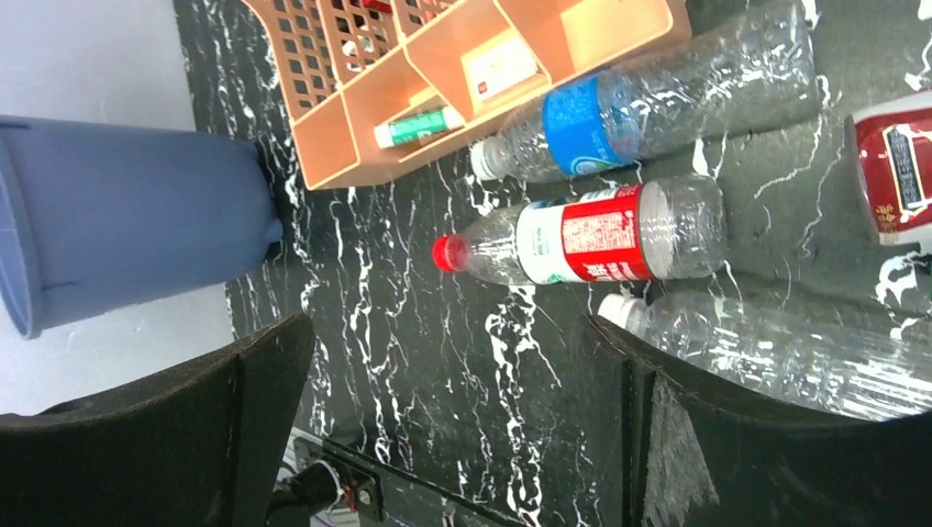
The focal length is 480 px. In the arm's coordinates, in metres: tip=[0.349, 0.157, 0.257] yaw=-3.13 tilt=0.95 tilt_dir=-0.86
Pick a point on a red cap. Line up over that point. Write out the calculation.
Red cap: pixel (451, 246)
Spot straight below the gripper: (650, 250)
Error right in the image ≈ -0.165 m
Error up in the image ≈ -0.015 m
Image right, in the arm's axes = (cos(yaw), sin(yaw)) = (cos(-3.13), sin(-3.13)) = (-1.000, -0.012)
Image up, in the arm's axes = (-sin(yaw), cos(yaw)) = (0.012, -1.000)
Move = error right * image right + error up * image up = -0.165 * (-1.000, -0.012) + (-0.015) * (0.012, -1.000) = (0.165, 0.017) m
Target = tip + move = (0.349, 0.157) + (0.165, 0.017) = (0.514, 0.174) m
Length of the move = sqrt(0.165^2 + 0.017^2) = 0.166 m
Already lined up (within 0.02 m)? 0.166 >= 0.02, so no
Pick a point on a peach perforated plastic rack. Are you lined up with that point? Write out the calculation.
Peach perforated plastic rack: pixel (379, 65)
Spot straight below the gripper: (650, 250)
Error right in the image ≈ -0.202 m
Error up in the image ≈ 0.125 m
Image right, in the arm's axes = (cos(yaw), sin(yaw)) = (cos(-3.13), sin(-3.13)) = (-1.000, -0.012)
Image up, in the arm's axes = (-sin(yaw), cos(yaw)) = (0.012, -1.000)
Move = error right * image right + error up * image up = -0.202 * (-1.000, -0.012) + 0.125 * (0.012, -1.000) = (0.204, -0.123) m
Target = tip + move = (0.349, 0.157) + (0.204, -0.123) = (0.553, 0.034) m
Length of the move = sqrt(0.204^2 + (-0.123)^2) = 0.238 m
Lined up (within 0.02 m)? 0.238 >= 0.02, so no
